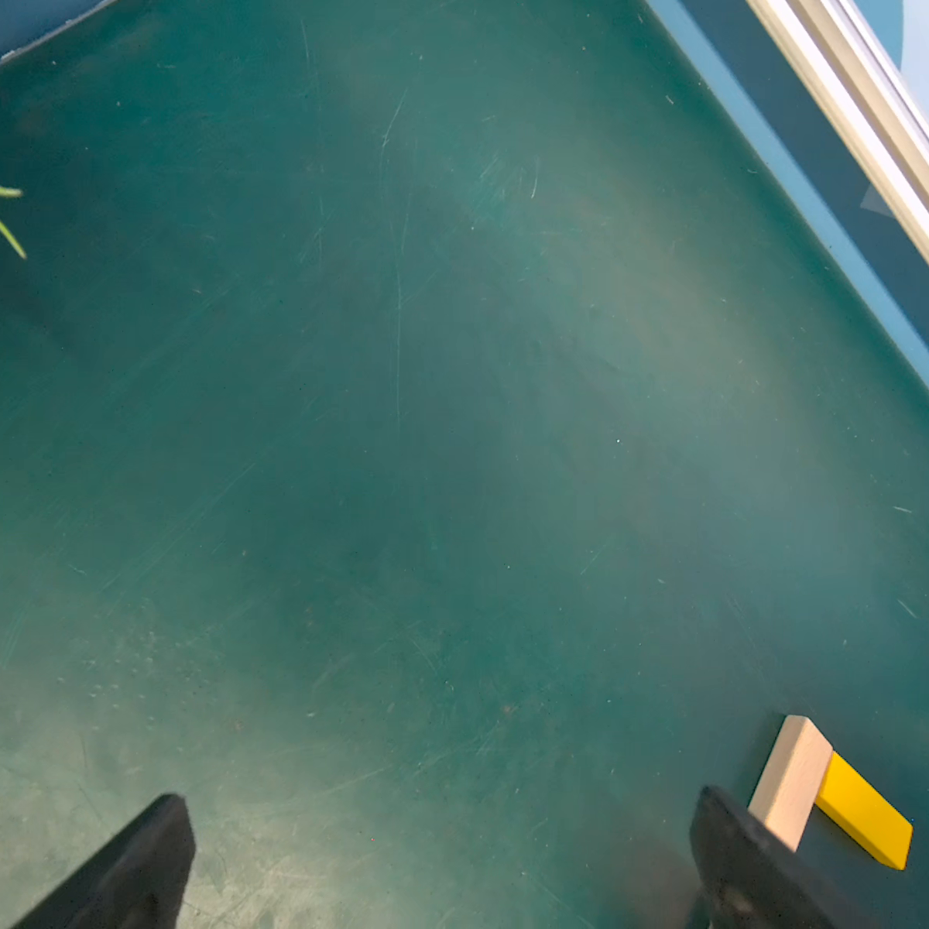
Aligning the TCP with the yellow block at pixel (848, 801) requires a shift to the right.
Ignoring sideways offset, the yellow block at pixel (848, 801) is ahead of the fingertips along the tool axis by 13.7 centimeters.
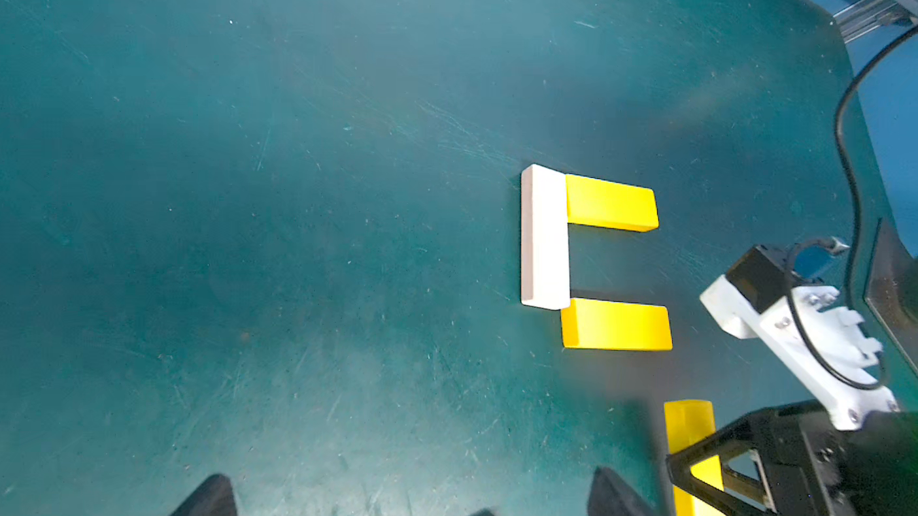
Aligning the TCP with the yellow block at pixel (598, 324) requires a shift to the right.
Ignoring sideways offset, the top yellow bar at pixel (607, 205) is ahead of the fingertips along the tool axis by 21.1 centimeters.
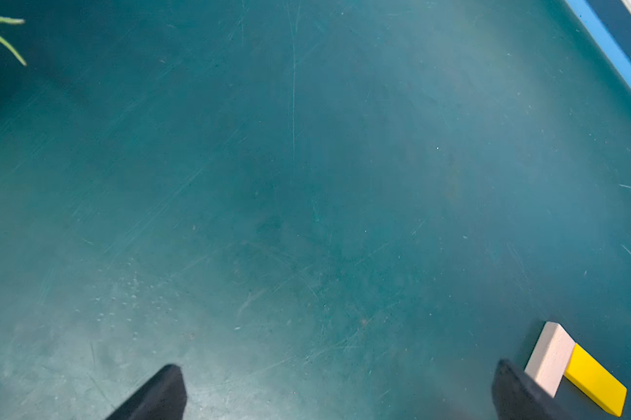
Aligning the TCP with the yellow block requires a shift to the right.
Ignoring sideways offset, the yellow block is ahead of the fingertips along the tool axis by 13.6 centimeters.
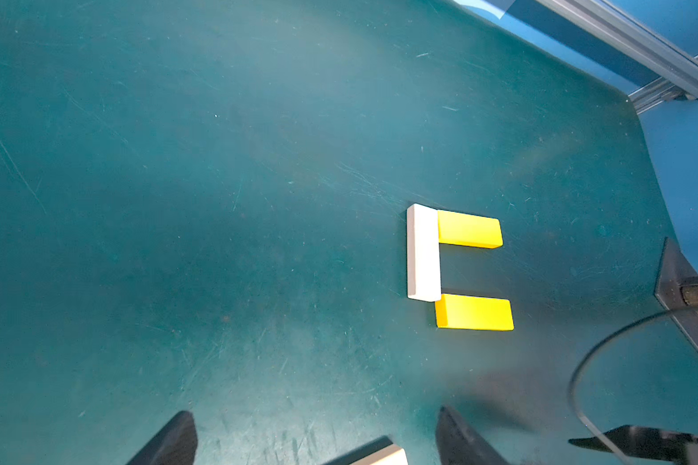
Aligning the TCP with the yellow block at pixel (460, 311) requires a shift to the right.
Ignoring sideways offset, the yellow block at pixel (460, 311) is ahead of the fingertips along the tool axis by 15.5 centimeters.
